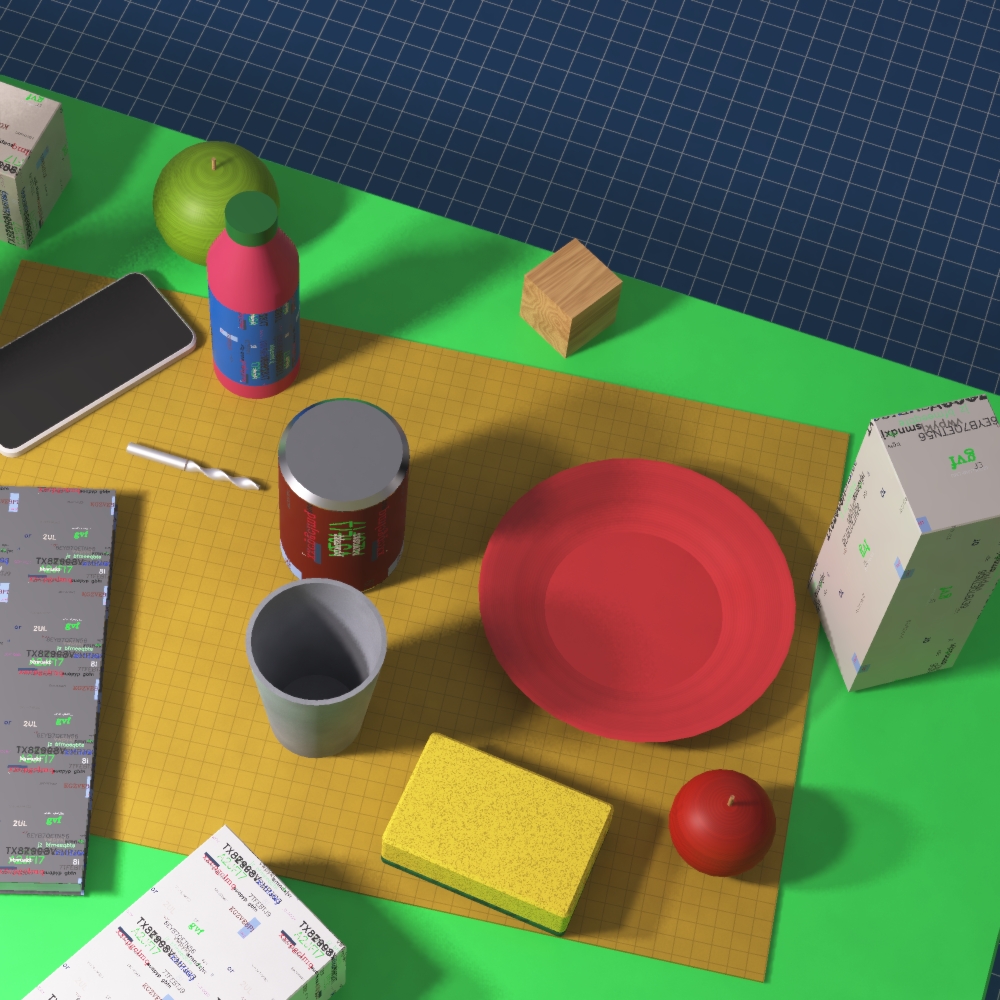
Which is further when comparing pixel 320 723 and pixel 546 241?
pixel 546 241

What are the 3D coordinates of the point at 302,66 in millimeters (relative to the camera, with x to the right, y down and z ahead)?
(-198, -434, 2421)

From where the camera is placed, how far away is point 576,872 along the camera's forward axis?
132.5 cm

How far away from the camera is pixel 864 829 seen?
1388mm

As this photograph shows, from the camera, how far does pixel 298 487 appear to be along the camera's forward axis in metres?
1.346

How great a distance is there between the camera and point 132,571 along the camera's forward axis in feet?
4.708

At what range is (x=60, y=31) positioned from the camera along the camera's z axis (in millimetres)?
2422

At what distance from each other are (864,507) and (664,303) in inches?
10.95

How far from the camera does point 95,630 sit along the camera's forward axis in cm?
139.3

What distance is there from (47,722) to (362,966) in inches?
8.85

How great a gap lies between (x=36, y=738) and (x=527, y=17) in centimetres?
131.0

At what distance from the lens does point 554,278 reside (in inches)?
59.30

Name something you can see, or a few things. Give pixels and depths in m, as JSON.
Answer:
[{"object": "phone", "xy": [86, 359], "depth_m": 1.495}, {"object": "block", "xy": [570, 298], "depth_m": 1.500}]

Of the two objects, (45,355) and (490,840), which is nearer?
(490,840)

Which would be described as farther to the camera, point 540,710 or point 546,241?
point 546,241

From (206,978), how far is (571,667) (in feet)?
0.967

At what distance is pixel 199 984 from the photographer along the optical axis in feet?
4.111

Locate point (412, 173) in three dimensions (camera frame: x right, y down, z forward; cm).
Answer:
(-8.6, -31.9, 236.5)
